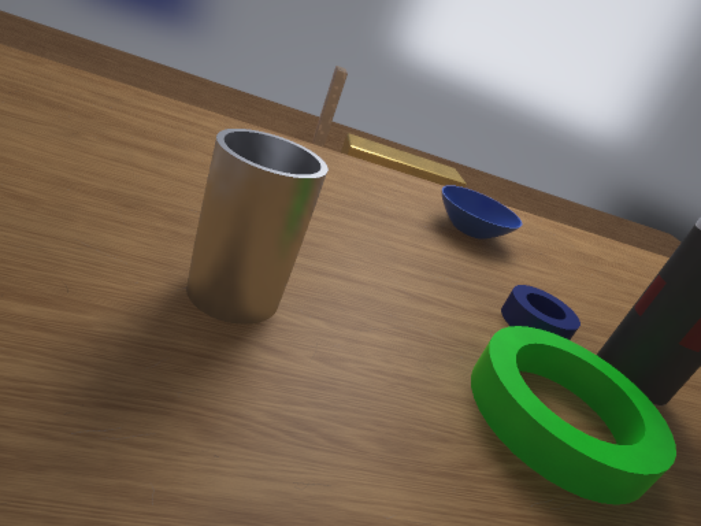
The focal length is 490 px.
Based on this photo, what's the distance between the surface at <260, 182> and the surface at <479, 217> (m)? 0.367 m
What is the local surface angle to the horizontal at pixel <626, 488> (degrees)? 90 deg
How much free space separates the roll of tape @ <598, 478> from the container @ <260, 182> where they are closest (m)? 0.120 m
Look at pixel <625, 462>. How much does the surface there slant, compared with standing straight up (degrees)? 89 deg
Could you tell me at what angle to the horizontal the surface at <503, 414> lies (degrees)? 90 deg
